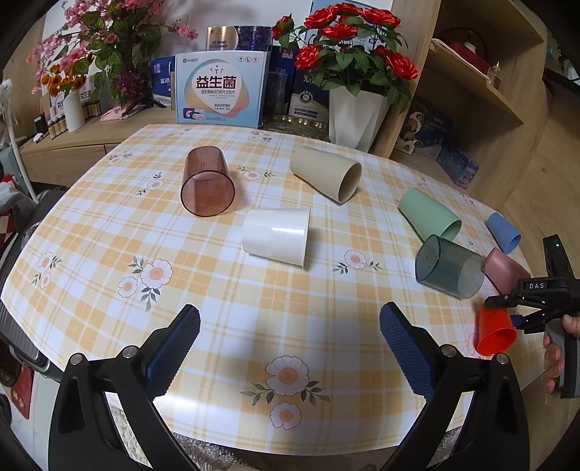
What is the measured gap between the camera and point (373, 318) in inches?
8.82

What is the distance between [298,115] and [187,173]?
610 mm

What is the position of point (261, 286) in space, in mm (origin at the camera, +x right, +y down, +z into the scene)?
(-29, 48, 231)

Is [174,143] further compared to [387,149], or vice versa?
[387,149]

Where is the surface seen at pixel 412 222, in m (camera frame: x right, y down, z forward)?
(0.210, -0.031, 0.339)

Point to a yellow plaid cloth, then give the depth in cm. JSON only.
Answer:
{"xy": [218, 308], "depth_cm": 20.5}

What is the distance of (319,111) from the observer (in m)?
0.693

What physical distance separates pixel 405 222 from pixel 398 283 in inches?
5.61

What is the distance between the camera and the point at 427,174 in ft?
2.015

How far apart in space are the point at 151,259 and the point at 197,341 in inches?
4.50

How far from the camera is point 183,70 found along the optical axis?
449 mm

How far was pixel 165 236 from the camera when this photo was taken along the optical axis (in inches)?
9.90

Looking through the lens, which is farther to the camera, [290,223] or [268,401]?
[290,223]

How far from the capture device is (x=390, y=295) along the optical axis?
24.8cm

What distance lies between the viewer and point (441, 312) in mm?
239

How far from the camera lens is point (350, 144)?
0.544 metres

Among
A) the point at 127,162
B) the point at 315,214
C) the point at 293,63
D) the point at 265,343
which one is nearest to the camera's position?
the point at 265,343

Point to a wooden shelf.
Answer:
[471, 91]

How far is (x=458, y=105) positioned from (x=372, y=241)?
864 mm
